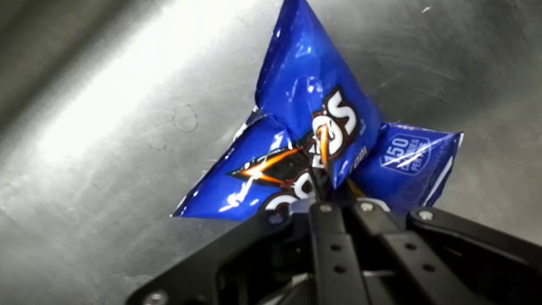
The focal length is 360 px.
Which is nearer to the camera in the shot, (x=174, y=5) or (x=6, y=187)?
(x=174, y=5)

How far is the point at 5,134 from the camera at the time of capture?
0.218m

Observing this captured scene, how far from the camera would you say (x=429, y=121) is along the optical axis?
21.4 cm

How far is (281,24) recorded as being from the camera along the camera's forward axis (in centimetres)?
14.9

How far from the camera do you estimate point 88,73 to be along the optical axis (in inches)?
8.20

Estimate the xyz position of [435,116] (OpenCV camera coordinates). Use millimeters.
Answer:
(96, -21, 212)

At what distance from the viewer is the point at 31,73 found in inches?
7.99

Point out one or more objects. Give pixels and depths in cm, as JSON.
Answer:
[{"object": "packet", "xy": [309, 74], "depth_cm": 14.6}]

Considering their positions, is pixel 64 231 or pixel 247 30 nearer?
pixel 247 30

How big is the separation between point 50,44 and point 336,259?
0.196 metres

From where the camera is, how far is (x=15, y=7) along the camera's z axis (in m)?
0.171

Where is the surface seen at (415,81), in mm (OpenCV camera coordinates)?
(82, -40, 207)

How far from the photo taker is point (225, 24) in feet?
0.659

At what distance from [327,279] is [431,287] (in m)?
0.023

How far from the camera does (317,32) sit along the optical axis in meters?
0.146

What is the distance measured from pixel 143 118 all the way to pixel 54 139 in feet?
0.194

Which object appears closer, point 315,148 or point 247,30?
point 315,148

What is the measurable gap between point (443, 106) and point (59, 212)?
0.828 ft
